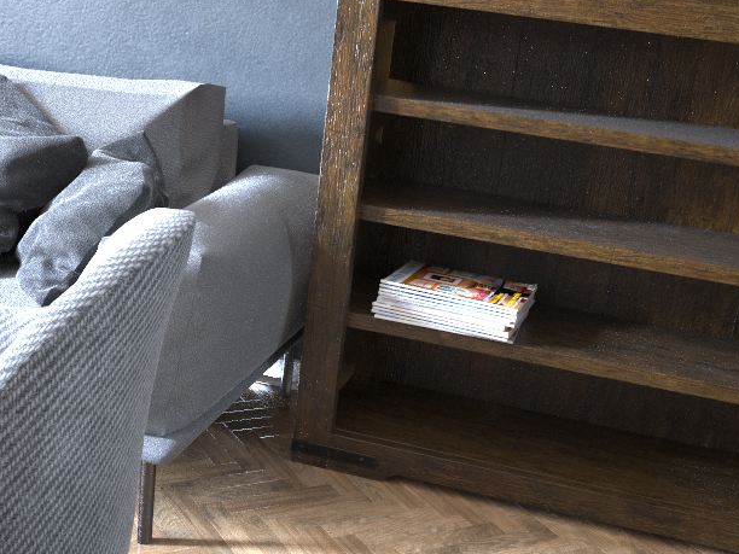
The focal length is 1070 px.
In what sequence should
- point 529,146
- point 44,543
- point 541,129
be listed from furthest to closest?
point 529,146, point 541,129, point 44,543

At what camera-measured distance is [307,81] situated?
266 cm

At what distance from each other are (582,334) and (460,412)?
1.27ft

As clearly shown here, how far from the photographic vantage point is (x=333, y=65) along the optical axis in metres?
2.19

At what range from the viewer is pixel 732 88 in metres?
2.36

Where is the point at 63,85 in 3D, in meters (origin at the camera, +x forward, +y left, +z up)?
(2.52, 0.72, 0.45)

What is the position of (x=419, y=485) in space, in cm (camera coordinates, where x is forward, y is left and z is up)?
(240, -11, -47)

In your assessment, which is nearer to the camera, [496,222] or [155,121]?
[496,222]

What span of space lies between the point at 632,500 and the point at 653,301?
0.51m

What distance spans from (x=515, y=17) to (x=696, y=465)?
43.6 inches

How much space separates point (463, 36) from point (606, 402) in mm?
941

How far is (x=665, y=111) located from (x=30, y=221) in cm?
142

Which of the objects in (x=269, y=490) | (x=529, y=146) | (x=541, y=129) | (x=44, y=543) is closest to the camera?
(x=44, y=543)

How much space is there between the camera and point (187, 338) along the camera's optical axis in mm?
1936

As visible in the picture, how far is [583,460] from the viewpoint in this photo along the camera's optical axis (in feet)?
7.93

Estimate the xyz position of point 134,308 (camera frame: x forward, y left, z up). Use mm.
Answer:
(1093, 240, -32)

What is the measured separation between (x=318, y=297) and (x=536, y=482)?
619 mm

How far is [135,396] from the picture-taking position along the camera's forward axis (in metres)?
1.18

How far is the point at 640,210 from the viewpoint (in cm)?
248

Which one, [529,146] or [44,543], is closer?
[44,543]

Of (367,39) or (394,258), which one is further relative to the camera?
(394,258)

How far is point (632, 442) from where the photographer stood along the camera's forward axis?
2550 millimetres

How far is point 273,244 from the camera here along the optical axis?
223 cm
